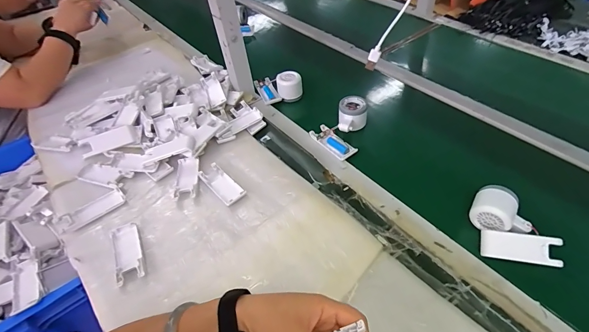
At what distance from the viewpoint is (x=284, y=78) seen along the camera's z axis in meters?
0.743

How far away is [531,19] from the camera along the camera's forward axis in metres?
0.922

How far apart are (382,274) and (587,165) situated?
0.448 m

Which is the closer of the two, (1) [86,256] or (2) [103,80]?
(1) [86,256]

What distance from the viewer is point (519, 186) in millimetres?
575

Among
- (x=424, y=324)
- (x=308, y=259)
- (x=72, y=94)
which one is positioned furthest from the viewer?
(x=72, y=94)

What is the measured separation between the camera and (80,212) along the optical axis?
0.570 metres

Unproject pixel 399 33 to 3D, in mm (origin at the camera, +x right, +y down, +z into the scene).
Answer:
(365, -460, 1102)

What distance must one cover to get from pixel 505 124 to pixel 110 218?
30.67 inches

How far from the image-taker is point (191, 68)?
0.968 m

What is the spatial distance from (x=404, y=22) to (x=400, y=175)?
0.619 metres

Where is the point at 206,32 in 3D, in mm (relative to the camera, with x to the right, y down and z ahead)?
(-486, -746, 1853)

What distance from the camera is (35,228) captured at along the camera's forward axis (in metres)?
0.617

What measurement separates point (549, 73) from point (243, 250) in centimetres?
84.4

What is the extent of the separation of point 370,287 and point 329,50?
733 millimetres

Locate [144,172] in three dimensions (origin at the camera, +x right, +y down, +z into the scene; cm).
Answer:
(-27.9, 1.1, 62.9)

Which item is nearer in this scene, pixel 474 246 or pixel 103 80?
pixel 474 246

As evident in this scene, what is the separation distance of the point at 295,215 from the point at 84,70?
0.814 m

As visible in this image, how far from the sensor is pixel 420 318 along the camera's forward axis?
1.322ft

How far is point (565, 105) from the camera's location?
68.5cm

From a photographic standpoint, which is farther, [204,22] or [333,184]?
[204,22]

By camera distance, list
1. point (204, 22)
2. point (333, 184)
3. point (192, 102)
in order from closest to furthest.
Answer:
point (333, 184)
point (192, 102)
point (204, 22)

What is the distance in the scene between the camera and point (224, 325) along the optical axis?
13.20 inches
